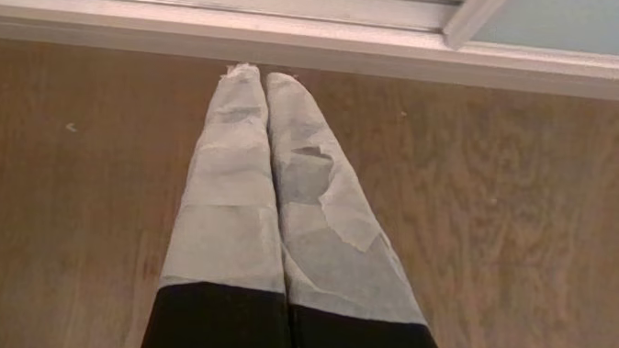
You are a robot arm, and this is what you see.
Based on this photo, what's the distance between the spot at pixel (595, 203) and the spot at pixel (495, 67) in centimetres? Format: JSON Answer: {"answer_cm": 19.8}
Which is further off, the spot at pixel (483, 129) or the spot at pixel (6, 299)? Format: JSON Answer: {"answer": "spot at pixel (483, 129)"}
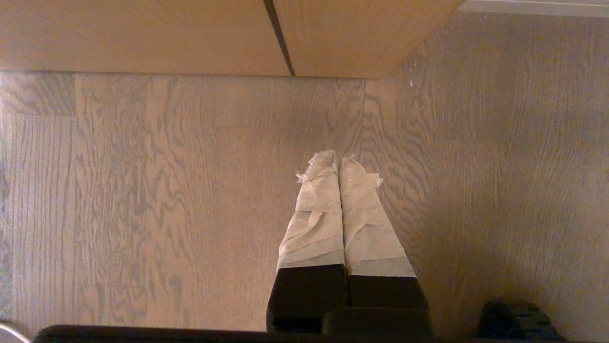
Based on this photo, what's the distance between the spot at pixel (163, 149) and the spot at pixel (461, 177) in centimetres? Format: JSON Answer: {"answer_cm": 53.5}
Which is further off, the wooden cabinet panel at (142, 33) or the spot at pixel (374, 159)? Format: JSON Answer: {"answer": "spot at pixel (374, 159)"}
